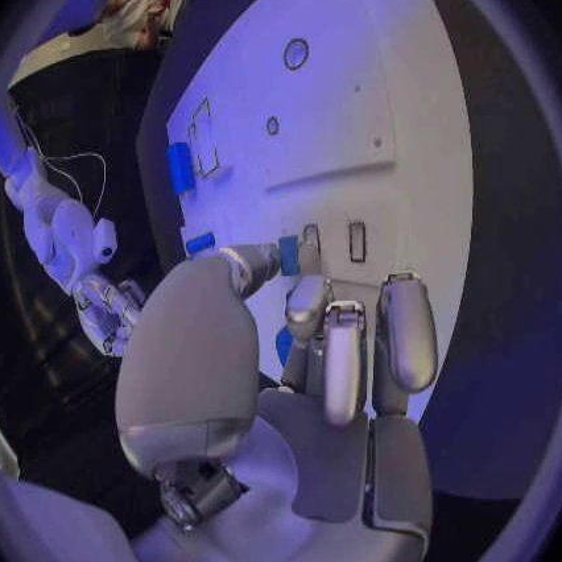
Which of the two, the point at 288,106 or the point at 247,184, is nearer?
the point at 288,106

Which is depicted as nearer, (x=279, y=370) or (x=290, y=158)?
(x=290, y=158)

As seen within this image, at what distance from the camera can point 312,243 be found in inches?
5.79

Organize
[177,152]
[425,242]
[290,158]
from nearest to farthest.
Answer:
[425,242] → [290,158] → [177,152]

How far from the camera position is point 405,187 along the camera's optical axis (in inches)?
3.66

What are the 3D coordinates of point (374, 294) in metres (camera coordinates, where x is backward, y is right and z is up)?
(-0.128, 0.071, -0.008)

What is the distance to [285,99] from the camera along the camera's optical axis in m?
0.12

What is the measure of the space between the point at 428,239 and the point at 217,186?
0.23m

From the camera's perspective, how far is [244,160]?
168mm

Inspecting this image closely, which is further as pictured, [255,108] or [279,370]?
[279,370]

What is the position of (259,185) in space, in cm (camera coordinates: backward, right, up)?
(-16.8, -2.1, 7.6)

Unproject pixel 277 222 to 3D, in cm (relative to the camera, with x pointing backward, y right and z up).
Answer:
(-16.6, -0.3, 4.4)

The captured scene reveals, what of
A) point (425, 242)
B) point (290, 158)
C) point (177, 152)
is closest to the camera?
point (425, 242)

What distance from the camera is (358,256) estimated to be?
12.6 cm

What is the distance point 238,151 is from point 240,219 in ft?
0.20

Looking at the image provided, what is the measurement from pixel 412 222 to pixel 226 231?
204 mm

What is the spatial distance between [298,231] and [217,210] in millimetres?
134

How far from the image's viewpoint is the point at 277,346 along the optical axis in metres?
0.21

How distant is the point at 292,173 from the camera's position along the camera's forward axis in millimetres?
137

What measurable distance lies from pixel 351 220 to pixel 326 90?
0.254ft

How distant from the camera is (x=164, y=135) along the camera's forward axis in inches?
10.92

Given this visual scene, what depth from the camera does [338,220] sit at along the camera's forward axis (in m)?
0.13

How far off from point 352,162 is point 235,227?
0.490 ft
